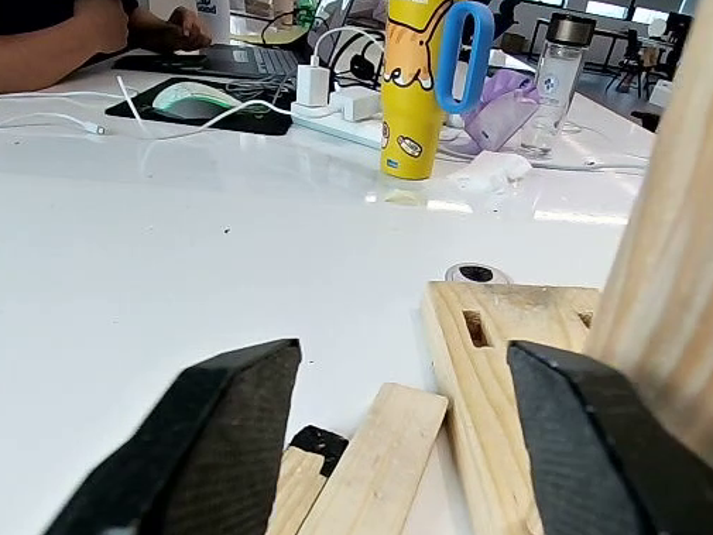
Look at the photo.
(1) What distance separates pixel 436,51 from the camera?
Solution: 0.484 m.
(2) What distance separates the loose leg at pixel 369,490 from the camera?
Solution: 0.168 m.
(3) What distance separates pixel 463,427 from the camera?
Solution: 0.193 m.
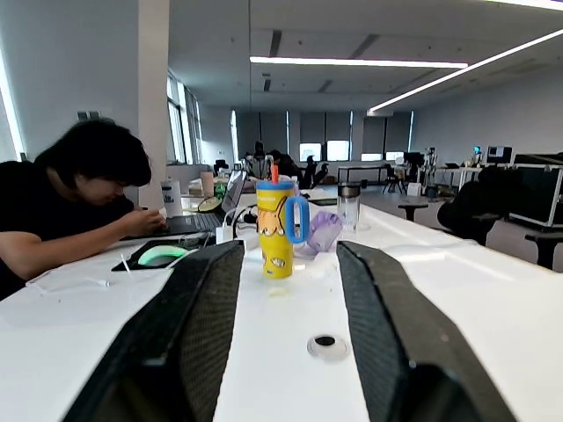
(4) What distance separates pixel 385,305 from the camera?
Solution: 0.060 m.
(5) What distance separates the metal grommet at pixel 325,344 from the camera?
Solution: 0.367 m.
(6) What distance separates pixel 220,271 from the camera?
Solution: 0.075 m.
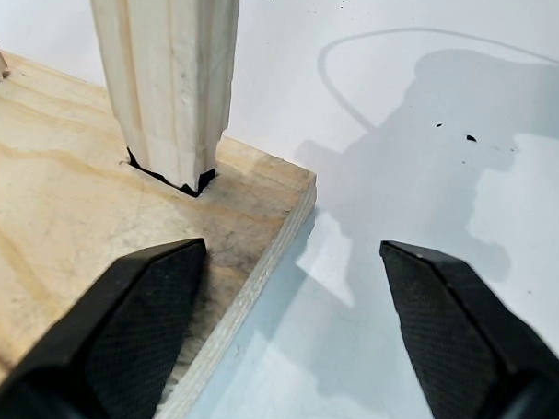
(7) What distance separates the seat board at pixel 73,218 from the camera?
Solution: 0.108 m.
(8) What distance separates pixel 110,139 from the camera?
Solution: 0.133 m.
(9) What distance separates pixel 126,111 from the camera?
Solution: 0.104 m.
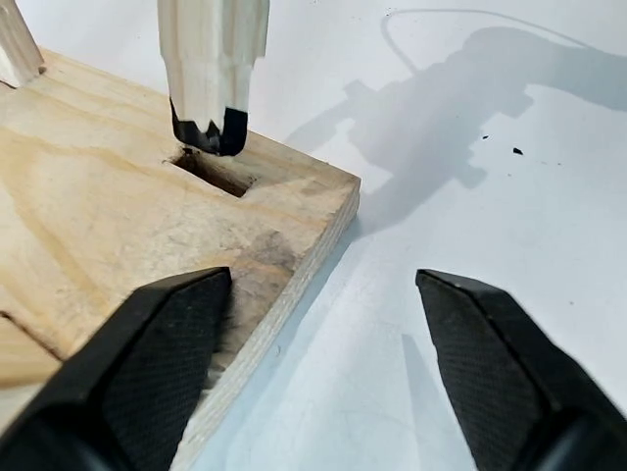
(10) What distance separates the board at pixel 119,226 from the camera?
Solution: 0.110 m.
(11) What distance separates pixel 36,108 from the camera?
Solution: 0.144 m.
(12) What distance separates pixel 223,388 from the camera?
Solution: 0.087 m.
